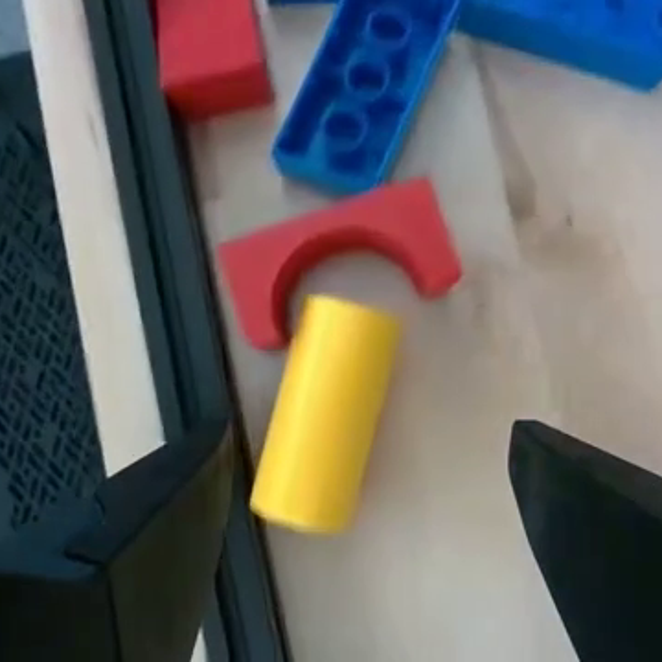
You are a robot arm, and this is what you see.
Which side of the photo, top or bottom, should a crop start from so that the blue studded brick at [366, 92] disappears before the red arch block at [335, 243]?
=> top
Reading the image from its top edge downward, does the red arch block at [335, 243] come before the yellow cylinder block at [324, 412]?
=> yes
